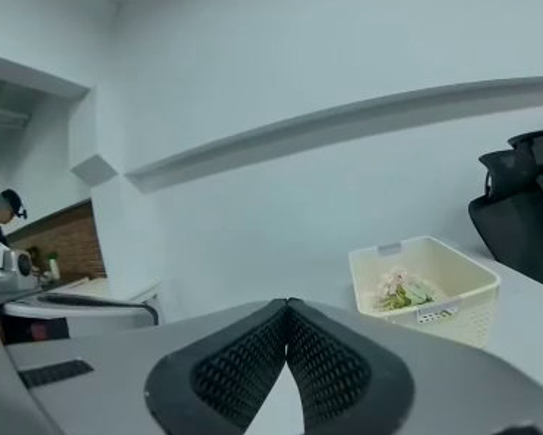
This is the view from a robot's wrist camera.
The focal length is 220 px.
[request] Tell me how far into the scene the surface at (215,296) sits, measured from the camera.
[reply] Roughly 1.438 m
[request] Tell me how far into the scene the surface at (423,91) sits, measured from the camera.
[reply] Roughly 0.873 m
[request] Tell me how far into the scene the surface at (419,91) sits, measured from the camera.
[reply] Roughly 0.865 m
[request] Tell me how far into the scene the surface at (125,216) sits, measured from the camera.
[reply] Roughly 1.338 m
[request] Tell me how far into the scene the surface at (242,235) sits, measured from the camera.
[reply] Roughly 1.330 m
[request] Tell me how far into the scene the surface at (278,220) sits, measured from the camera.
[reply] Roughly 1.262 m
